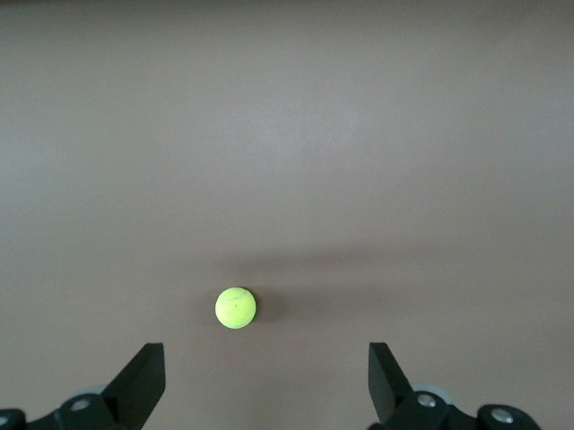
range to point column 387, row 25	54.8cm
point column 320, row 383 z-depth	61.6cm
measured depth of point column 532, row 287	58.4cm
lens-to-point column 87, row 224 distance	60.2cm
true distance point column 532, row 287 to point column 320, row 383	39.9cm
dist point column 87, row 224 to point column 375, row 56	56.1cm
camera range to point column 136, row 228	59.9cm
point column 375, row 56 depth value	55.4cm
